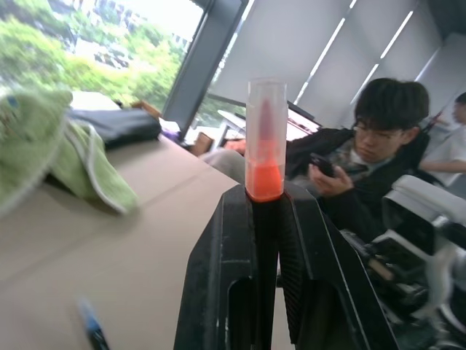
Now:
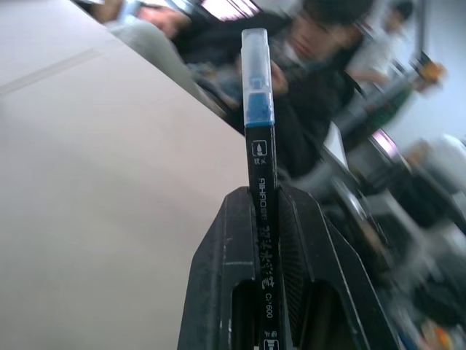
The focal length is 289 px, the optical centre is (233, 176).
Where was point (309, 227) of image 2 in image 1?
on the gripper
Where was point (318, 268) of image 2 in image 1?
on the gripper
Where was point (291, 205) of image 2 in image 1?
on the gripper
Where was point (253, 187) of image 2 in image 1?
moved
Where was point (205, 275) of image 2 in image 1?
on the gripper
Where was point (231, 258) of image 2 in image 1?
on the gripper
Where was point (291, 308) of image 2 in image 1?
on the gripper
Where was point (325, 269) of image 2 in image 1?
on the gripper
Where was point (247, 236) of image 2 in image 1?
on the gripper
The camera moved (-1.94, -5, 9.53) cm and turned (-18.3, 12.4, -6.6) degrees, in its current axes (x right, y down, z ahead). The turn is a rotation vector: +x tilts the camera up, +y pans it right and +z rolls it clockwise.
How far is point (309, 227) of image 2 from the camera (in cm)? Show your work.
In image 1: it moves with the camera, so can't triangulate
Depth by eye: about 7.1 cm
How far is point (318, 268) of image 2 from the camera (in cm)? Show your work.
In image 1: it moves with the camera, so can't triangulate
Depth by eye: about 6.1 cm
